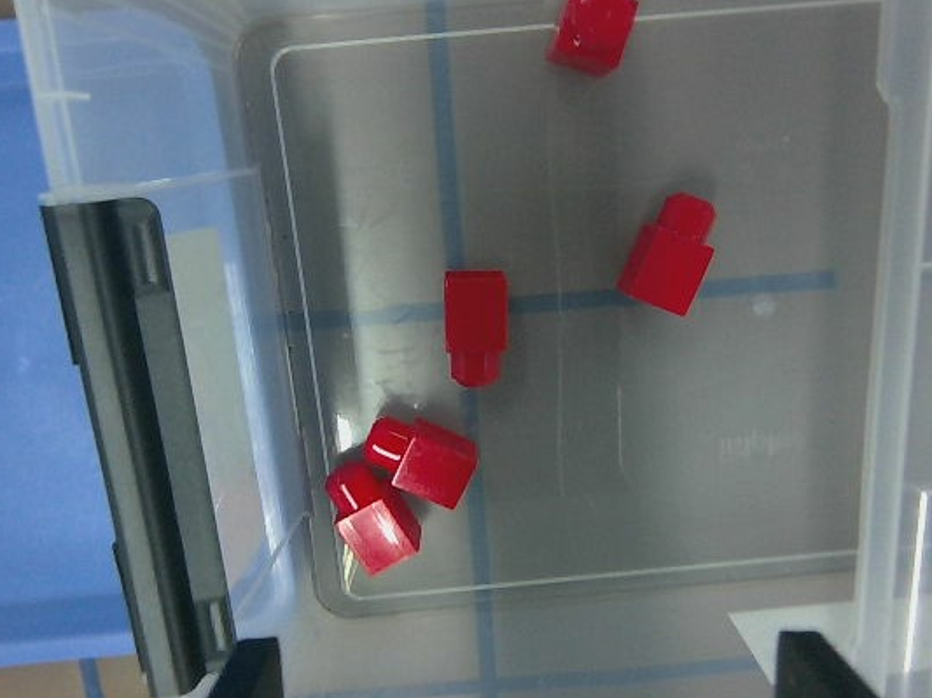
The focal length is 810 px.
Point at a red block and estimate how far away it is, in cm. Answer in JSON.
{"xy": [431, 460], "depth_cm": 41.1}
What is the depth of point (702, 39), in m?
0.399
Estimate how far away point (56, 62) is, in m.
0.240
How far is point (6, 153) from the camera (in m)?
0.405
